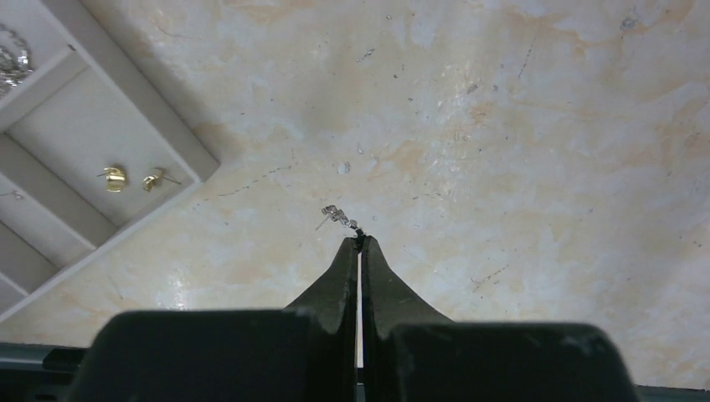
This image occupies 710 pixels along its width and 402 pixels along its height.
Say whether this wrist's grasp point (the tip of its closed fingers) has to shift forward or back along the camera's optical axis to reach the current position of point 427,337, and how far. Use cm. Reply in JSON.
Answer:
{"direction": "back", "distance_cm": 11.7}

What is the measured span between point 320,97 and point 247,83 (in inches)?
1.57

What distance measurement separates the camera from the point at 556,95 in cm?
20.5

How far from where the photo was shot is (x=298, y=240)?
237 millimetres

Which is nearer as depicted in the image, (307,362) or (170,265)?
(307,362)

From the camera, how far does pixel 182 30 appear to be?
0.183 m

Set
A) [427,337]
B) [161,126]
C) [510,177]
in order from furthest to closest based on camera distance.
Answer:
1. [510,177]
2. [161,126]
3. [427,337]

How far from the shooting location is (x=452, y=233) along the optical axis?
9.42 inches

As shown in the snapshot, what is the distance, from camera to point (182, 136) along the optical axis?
0.637 feet

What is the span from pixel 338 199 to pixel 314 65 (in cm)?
7.9

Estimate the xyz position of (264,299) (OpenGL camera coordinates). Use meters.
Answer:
(-0.068, -0.069, -0.255)

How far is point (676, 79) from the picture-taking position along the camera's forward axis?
0.668 ft

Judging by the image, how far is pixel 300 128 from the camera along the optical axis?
20.7 centimetres

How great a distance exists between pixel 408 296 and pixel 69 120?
0.701ft

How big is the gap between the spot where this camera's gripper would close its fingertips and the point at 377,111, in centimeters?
9.0

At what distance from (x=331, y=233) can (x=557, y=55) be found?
16.6 centimetres

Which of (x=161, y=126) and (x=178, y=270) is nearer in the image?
(x=161, y=126)

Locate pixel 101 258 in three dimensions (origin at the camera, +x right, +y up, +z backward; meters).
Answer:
(-0.171, -0.038, -0.236)

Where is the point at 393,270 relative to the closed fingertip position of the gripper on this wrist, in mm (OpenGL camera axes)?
(23, -28, -100)

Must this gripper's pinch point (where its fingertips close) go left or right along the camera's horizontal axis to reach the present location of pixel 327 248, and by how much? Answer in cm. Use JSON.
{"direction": "left", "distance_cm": 2.2}

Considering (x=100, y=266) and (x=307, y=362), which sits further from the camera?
(x=100, y=266)

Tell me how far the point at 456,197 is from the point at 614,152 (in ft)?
0.327

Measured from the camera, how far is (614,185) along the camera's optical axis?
0.230 m

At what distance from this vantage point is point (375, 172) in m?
0.220

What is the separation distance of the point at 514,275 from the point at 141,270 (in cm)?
25.7

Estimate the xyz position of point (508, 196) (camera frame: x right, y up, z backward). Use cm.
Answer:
(9.4, 0.3, -23.0)

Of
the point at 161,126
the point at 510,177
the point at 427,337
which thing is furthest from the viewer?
the point at 510,177
